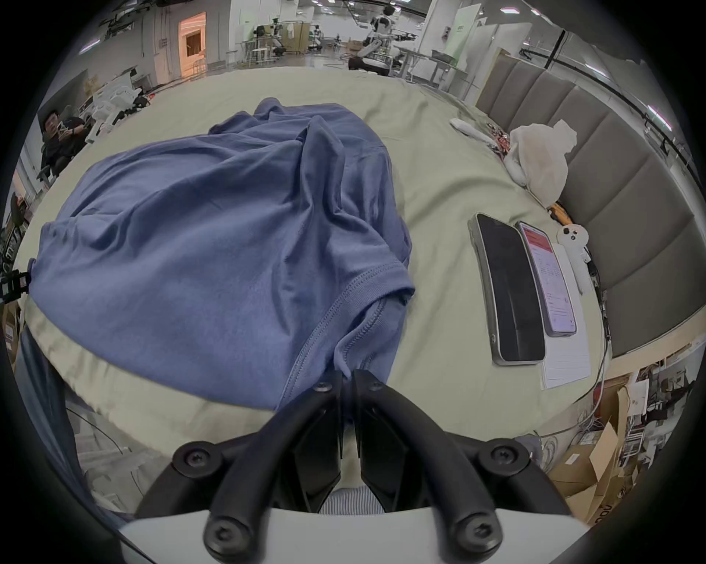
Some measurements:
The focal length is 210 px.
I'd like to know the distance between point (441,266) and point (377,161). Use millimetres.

126 mm

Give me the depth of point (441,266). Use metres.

0.170 m

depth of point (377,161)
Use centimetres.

19.5 cm

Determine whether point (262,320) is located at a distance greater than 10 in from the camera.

Nope

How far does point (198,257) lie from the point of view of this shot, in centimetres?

13.0 cm

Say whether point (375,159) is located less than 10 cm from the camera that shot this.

Nope

